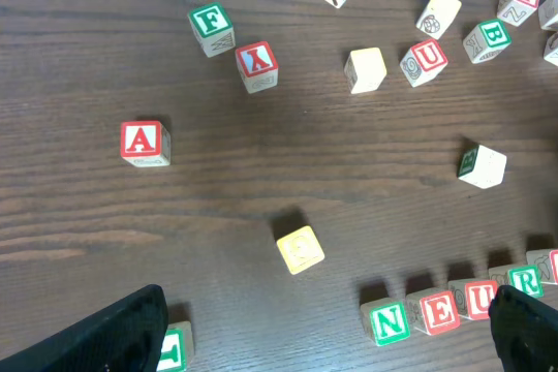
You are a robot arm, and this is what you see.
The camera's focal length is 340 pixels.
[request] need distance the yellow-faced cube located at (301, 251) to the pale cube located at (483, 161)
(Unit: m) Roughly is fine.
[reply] 0.19 m.
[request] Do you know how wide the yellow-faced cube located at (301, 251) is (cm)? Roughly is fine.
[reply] 3 cm.
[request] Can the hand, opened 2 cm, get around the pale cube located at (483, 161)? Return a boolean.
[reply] False
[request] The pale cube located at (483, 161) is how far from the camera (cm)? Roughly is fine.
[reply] 31 cm.
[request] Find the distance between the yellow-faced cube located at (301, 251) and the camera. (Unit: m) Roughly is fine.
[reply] 0.27 m.
